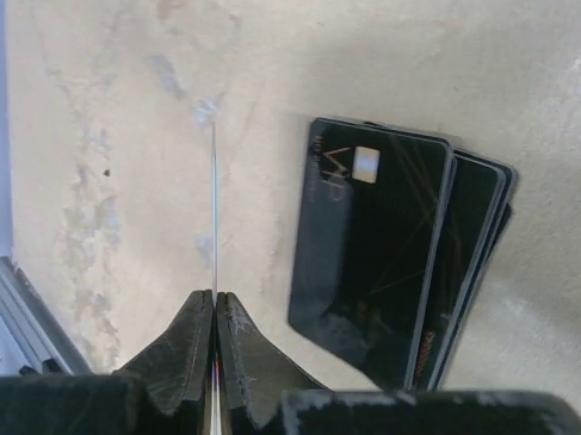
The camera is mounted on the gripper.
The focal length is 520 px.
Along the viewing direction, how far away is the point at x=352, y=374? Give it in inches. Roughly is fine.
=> ~8 inches
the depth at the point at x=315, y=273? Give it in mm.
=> ~199 millimeters
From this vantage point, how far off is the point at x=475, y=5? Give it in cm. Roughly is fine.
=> ~15 centimeters
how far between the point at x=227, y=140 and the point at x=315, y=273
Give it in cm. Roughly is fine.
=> ~8 centimeters
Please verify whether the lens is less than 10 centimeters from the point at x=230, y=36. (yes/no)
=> no
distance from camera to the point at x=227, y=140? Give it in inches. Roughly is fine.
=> ~9 inches
